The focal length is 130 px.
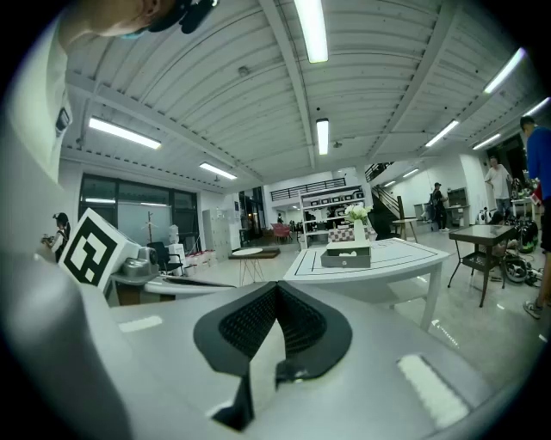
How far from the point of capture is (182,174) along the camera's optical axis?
126.23 inches

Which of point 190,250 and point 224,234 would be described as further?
point 224,234

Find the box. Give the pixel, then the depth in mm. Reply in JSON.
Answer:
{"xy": [347, 257], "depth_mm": 536}

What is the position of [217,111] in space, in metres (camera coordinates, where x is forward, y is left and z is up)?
(1.522, 0.910, 1.608)

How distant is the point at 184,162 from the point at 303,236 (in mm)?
3936

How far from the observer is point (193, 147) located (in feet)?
7.36

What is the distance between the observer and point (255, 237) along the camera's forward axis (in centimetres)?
468.9

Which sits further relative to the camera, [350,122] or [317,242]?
[317,242]

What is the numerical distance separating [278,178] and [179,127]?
3253 millimetres

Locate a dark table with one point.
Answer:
(483, 235)

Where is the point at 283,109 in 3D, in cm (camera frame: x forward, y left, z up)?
(170.5, -9.3, 172.0)

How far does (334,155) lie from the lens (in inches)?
133.34

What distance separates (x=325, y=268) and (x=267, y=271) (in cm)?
238.5

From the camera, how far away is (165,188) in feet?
10.37

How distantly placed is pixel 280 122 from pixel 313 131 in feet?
2.45

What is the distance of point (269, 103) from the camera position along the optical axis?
156.1 centimetres

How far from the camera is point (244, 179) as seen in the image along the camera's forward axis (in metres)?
4.33

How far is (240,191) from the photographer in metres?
4.60

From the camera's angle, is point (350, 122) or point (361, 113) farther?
point (350, 122)
